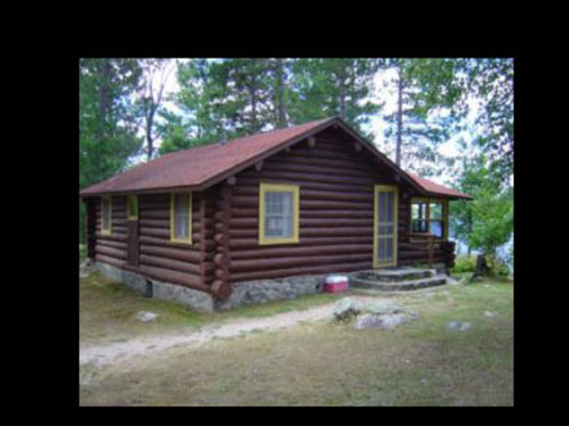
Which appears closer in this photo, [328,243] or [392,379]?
[392,379]

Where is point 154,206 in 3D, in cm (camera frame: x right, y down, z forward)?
(-327, -16, 1258)

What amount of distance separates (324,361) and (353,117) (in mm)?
18931

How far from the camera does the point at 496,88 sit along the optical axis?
7820 millimetres

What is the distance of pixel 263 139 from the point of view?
12658 millimetres

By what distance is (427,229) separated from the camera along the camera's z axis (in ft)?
51.2

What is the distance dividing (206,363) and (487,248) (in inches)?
477

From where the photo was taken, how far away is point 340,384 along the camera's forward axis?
568 centimetres

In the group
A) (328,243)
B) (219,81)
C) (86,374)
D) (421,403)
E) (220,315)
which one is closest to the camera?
(421,403)

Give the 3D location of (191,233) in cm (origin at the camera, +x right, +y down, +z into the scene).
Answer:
(-202, 45, 1079)

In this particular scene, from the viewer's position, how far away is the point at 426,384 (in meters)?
5.59

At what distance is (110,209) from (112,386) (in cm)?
1060

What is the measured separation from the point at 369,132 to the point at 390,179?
1163 cm

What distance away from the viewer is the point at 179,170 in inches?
487

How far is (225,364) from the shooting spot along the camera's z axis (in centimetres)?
654

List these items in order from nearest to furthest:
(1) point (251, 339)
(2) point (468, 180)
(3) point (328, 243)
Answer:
(1) point (251, 339), (3) point (328, 243), (2) point (468, 180)

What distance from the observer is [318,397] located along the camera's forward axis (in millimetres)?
5329

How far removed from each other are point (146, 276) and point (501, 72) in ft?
30.7

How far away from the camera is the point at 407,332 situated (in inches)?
311

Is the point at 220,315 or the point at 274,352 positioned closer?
the point at 274,352

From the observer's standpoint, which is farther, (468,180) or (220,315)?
(468,180)

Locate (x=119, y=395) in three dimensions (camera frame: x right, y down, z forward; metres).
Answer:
(-1.86, 2.06, 5.55)

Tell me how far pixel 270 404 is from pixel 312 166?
7183 mm
